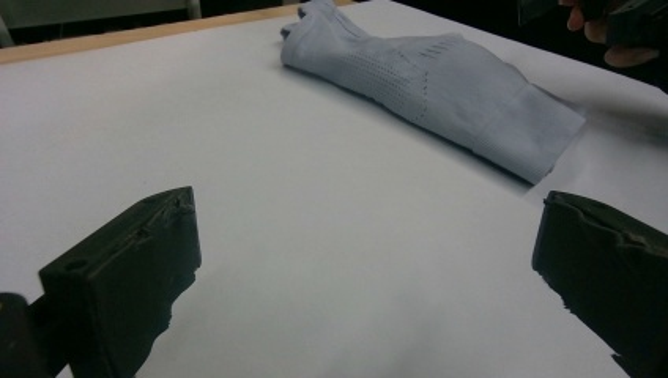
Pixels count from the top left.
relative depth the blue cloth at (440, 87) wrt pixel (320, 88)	-0.056 m
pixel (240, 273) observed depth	0.173 m
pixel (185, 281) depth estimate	0.084 m
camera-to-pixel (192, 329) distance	0.149 m
